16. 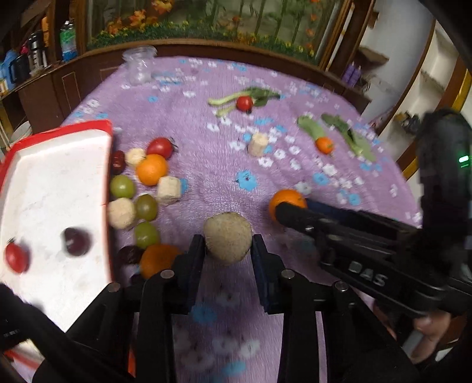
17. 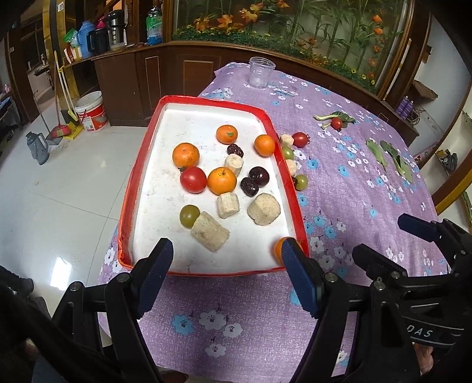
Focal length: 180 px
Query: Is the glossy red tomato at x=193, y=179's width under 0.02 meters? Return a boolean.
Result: false
